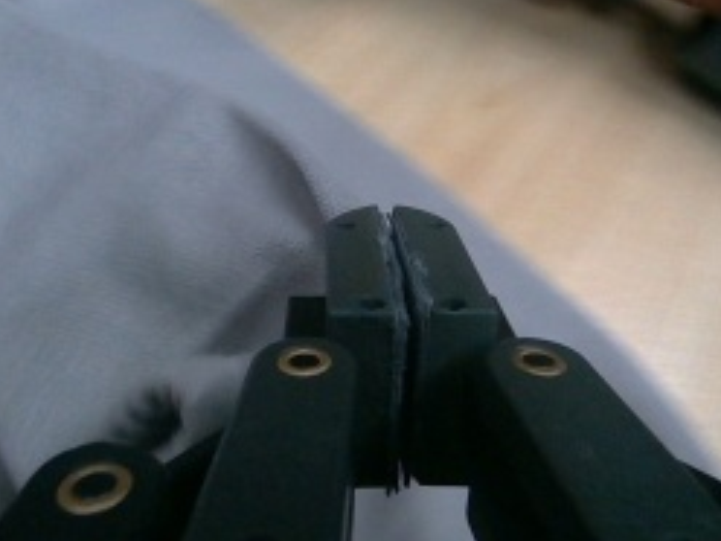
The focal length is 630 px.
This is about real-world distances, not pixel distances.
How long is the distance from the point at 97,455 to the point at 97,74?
0.474 feet

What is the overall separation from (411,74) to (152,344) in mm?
119

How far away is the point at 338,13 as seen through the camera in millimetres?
208

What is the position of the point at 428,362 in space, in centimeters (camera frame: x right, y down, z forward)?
(0.9, 1.2, 8.2)

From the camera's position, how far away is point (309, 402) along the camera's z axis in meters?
0.068

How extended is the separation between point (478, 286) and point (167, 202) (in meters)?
0.100

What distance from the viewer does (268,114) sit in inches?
7.17

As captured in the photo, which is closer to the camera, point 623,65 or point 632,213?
point 632,213

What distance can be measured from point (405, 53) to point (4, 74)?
0.122 meters

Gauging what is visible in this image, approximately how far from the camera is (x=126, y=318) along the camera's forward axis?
0.458 feet

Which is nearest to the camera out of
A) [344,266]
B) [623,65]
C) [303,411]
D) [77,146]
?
[303,411]

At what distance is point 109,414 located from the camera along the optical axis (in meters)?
0.122

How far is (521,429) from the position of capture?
6.6 cm

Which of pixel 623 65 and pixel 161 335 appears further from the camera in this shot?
pixel 623 65

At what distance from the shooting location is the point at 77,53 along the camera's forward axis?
0.177 meters

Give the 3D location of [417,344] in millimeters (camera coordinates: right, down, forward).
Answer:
(7, 9, 83)

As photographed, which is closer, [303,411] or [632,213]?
[303,411]

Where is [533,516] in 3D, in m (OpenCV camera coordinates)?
(0.017, 0.024, 0.063)

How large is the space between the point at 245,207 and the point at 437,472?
9.4 cm

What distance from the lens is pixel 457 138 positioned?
192 mm

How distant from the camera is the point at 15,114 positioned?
0.168 metres

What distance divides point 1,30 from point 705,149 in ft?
0.730

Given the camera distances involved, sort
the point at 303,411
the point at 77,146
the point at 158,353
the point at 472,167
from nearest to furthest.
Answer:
the point at 303,411, the point at 158,353, the point at 77,146, the point at 472,167
